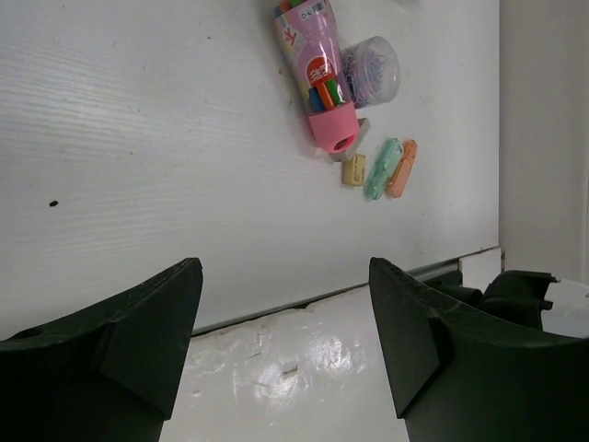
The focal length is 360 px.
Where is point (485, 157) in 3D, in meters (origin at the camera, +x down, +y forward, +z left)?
(-0.127, 0.657, -0.346)

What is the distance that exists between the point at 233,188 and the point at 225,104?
0.212 feet

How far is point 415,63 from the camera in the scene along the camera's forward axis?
474 mm

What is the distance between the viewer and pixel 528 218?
2.246 ft

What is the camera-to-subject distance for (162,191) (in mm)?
245

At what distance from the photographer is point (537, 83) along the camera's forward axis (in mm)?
661

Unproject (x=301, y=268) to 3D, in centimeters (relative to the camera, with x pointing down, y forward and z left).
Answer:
(3.9, 33.8, -0.4)

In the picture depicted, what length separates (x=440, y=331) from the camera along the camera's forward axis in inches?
3.02

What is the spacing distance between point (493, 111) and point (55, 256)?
74.0cm

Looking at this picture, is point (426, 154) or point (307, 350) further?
point (426, 154)

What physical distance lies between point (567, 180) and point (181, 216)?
68.8cm

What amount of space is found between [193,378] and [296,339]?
0.104m

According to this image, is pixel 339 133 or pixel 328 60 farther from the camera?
pixel 339 133

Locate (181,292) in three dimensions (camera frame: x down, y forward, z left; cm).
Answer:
(2.3, 12.8, 4.1)

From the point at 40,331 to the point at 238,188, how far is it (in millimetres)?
216

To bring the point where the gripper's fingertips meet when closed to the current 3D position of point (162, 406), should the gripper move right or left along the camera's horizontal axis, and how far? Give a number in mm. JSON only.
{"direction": "left", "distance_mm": 35}

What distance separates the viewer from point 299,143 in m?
0.333

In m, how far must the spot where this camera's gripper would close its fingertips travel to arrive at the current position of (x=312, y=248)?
0.200

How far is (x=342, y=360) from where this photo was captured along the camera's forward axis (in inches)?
14.99

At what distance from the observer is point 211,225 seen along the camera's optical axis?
272 mm

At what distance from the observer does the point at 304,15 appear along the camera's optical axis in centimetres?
27.9

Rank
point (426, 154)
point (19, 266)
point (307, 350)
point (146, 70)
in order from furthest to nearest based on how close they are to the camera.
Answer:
point (426, 154) > point (307, 350) > point (146, 70) > point (19, 266)

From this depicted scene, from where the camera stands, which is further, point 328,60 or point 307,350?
point 307,350

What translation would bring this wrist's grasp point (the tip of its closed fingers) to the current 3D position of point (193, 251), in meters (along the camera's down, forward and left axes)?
(0.002, 0.113, 0.070)

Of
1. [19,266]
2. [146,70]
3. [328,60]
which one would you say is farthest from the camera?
[328,60]

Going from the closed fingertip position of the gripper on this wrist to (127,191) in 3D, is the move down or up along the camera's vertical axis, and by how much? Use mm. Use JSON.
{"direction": "up", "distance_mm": 39}

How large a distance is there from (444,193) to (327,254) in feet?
0.905
